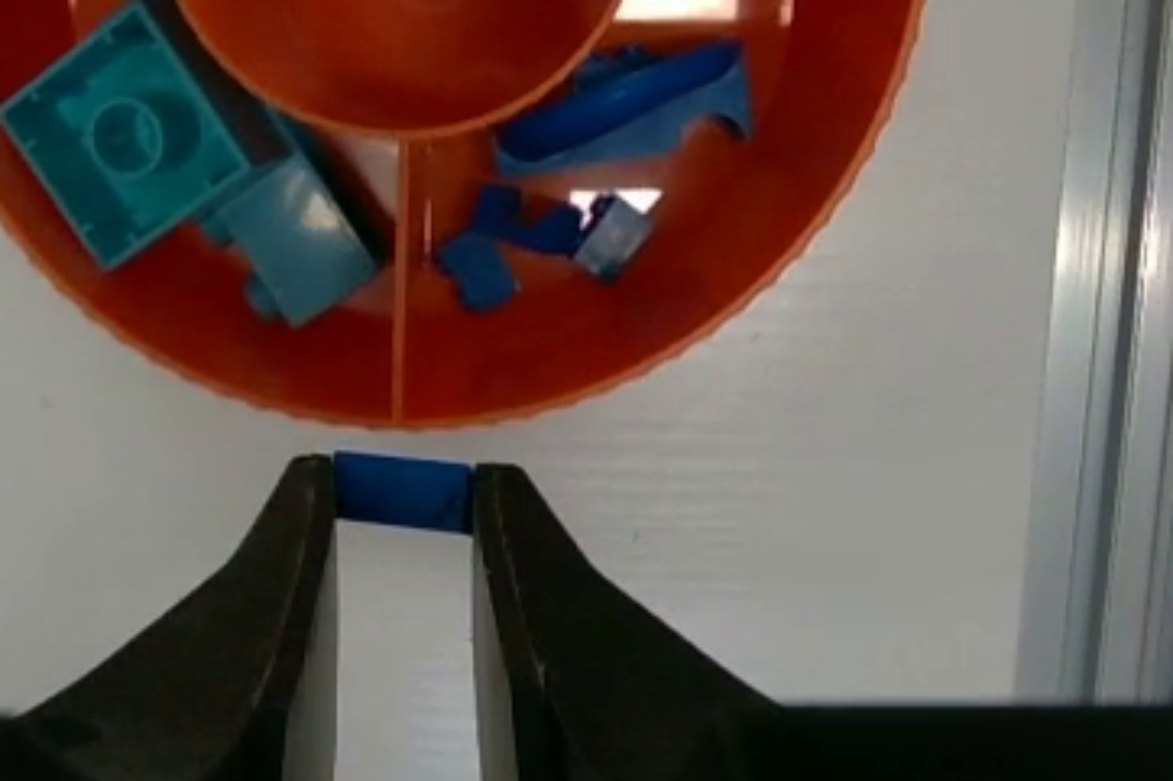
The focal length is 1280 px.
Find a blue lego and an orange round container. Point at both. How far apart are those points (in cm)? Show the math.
Blue lego: at (636, 115), depth ≈ 22.3 cm
Orange round container: at (390, 43), depth ≈ 24.2 cm
Difference in the image plane ≈ 4.6 cm
Depth difference = 24.2 - 22.3 = 1.9 cm
Straight-line distance = sqrt(difference in the image plane^2 + depth difference^2) = sqrt(4.6^2 + 1.9^2) = 5.0 cm
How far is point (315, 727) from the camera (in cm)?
8.5
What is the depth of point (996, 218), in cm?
27.5
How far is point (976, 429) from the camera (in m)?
0.281
